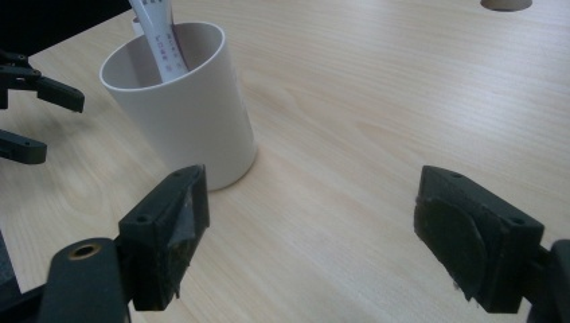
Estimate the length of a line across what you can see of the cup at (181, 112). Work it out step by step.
True size ≈ 7.0 cm
Opposite edges: (147, 139), (235, 70)
Size in the image = sqrt((235 - 147)^2 + (139 - 70)^2) = 112 px
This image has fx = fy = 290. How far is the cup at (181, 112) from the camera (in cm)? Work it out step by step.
Depth = focal length * true size / size in the image = 290 * 7.0 / 112 = 18.1 cm
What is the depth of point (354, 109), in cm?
25.6
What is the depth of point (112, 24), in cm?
49.4
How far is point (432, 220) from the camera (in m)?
0.09
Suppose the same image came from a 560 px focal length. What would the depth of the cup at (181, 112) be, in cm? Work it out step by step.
Depth = focal length * true size / size in the image = 560 * 7.0 / 112 = 35.0 cm
